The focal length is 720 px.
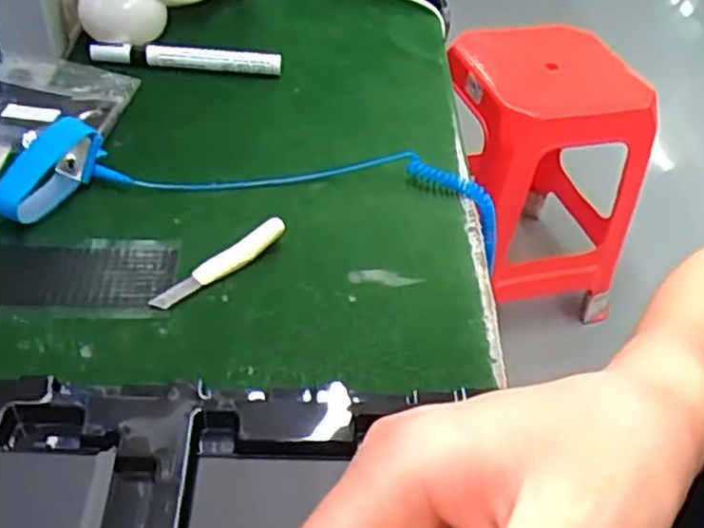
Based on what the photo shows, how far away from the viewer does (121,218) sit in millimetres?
413

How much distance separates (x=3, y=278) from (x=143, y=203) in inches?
3.53

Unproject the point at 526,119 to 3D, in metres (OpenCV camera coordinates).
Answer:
(0.273, -0.226, 1.137)

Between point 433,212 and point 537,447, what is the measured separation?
11.51 inches

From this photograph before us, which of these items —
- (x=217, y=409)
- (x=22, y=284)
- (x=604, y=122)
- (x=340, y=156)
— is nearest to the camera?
(x=217, y=409)

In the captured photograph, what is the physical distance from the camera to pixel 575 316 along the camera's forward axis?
1472 mm

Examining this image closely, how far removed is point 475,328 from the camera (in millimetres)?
385

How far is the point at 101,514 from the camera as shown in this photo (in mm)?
243

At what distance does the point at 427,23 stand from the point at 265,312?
1.226 ft

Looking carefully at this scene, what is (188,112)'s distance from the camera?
1.636ft

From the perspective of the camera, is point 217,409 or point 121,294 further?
point 121,294

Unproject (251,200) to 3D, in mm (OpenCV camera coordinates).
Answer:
(-62, -39, 443)

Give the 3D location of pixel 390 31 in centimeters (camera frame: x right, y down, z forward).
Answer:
(3.2, -19.9, 62.1)

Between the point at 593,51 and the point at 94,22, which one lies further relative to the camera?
the point at 593,51

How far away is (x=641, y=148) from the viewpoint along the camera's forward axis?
48.46 inches

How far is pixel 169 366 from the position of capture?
0.344 m

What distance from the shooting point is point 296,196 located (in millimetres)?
451

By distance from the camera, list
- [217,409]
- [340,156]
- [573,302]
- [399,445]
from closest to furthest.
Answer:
[399,445] < [217,409] < [340,156] < [573,302]

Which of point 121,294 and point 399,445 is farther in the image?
point 121,294

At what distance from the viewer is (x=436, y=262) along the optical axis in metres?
0.420

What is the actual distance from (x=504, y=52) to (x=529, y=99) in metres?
0.089

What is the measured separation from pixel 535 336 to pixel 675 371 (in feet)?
4.062

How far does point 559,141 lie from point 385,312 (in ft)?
2.840
